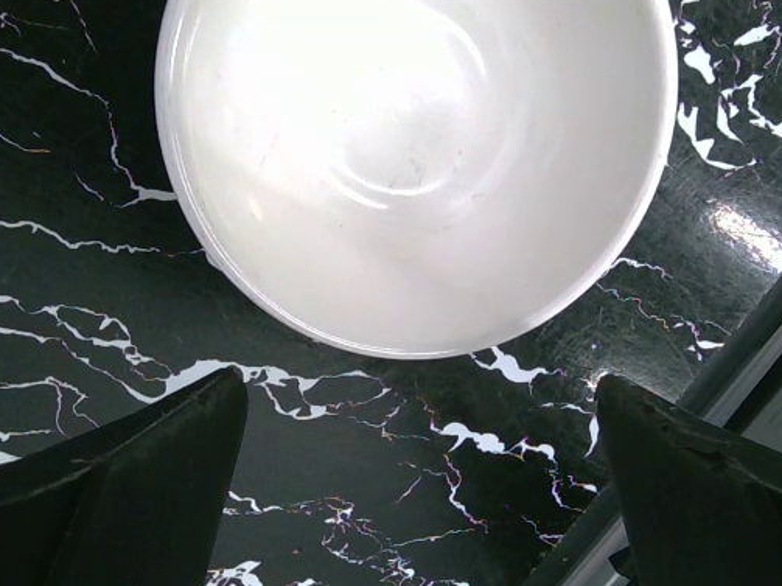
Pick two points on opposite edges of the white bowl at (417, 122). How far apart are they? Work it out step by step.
True span ≈ 11.5 cm
Opposite edges: (162, 143), (669, 143)
Apparent span = 669 - 162 = 507 px
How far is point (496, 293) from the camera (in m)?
0.161
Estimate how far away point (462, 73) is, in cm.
17.4
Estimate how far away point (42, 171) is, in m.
0.172
